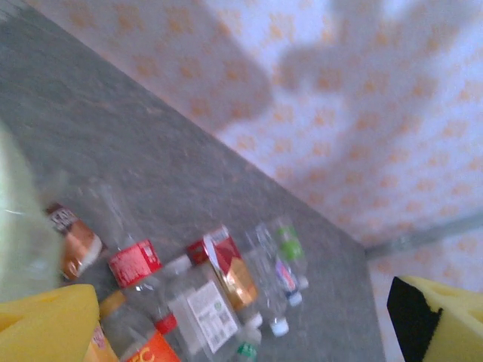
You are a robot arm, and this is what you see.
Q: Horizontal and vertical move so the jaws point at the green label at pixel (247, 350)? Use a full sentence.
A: The end effector points straight at the green label at pixel (247, 350) after shifting 1.0 centimetres to the right and 37.1 centimetres down.
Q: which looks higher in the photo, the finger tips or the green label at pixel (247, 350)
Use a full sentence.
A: The finger tips are higher in the photo.
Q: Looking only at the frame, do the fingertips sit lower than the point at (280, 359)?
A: No.
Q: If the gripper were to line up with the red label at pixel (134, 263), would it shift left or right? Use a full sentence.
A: To bring the tool in line with the red label at pixel (134, 263), nudge it left.
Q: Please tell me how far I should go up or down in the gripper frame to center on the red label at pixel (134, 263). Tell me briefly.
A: Move the gripper 19.6 centimetres down.
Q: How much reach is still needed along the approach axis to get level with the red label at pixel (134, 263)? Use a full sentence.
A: In the pointing direction, the distance still to close between the jaws and the red label at pixel (134, 263) is 23.4 centimetres.
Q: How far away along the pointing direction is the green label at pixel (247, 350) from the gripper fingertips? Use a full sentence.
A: Moving straight along its axis, the tool tip reaches the level of the green label at pixel (247, 350) after 23.4 centimetres.
